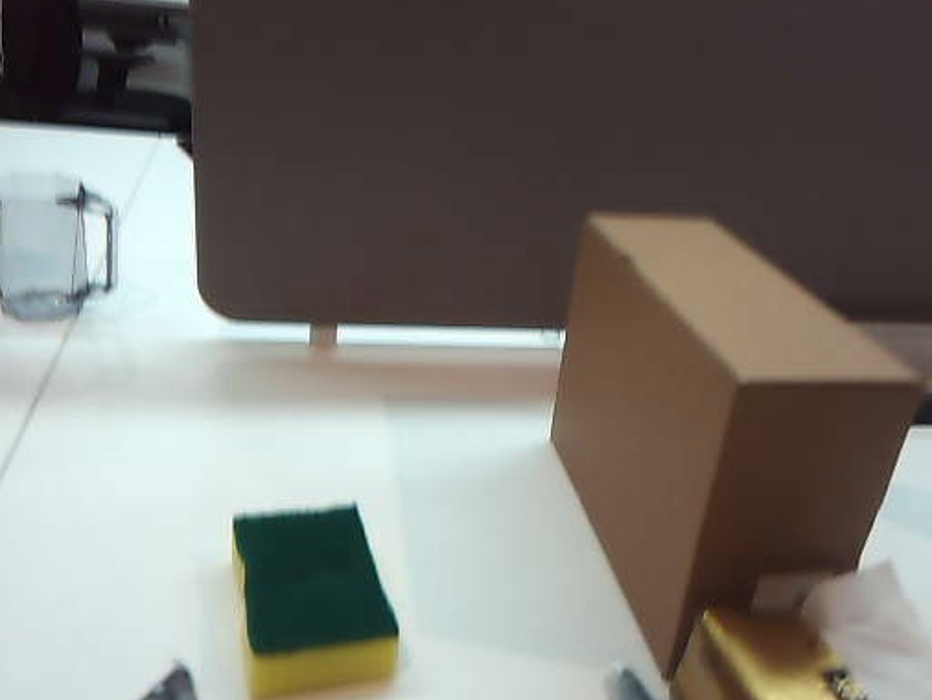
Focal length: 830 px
Please work out how wide the sponge is. Report lengths in centimetres. -> 7 cm
Range to the sponge, in centimetres? -> 40 cm
Measure how far the sponge seen at (317, 616) and the brown cardboard box seen at (732, 422) are from each other. Report lengths in centimetres. -> 21 cm
